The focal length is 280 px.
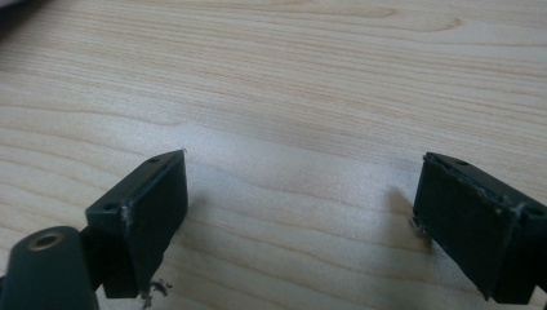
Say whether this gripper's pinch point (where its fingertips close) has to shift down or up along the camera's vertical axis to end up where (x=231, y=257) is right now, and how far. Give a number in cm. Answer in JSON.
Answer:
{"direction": "down", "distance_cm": 2.8}

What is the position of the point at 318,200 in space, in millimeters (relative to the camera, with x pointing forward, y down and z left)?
(103, 17, -16)

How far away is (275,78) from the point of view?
0.130 meters

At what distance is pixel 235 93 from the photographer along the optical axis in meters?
0.126

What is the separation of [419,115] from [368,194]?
0.045m

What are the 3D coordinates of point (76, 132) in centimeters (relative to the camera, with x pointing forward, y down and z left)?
(11.7, -0.9, 8.2)

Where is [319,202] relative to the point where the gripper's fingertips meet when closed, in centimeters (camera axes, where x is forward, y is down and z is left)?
(-1.0, 1.1, -0.8)

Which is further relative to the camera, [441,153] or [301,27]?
[301,27]

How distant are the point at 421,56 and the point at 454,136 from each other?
46 mm

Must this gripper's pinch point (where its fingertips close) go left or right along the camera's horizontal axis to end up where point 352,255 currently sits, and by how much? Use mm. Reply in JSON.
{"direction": "right", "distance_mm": 18}

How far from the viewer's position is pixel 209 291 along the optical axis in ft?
0.291

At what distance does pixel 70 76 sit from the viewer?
131 mm

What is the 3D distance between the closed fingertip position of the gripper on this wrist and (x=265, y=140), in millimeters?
17

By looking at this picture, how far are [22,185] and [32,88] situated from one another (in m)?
0.050

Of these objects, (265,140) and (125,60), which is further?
(125,60)

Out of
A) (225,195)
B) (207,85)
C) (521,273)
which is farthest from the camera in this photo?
(207,85)

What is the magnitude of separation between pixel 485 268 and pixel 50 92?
171mm

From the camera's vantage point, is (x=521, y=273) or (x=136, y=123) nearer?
(x=521, y=273)

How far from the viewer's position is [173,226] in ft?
0.270

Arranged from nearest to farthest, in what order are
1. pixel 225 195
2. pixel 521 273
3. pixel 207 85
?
pixel 521 273 → pixel 225 195 → pixel 207 85

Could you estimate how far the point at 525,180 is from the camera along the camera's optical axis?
0.347ft

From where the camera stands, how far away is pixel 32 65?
13.4cm

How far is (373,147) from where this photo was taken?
0.369ft

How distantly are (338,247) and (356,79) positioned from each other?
76 mm

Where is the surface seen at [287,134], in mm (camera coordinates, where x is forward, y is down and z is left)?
(116, -8, -6)

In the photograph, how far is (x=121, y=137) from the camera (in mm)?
116

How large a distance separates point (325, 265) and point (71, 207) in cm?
9.3
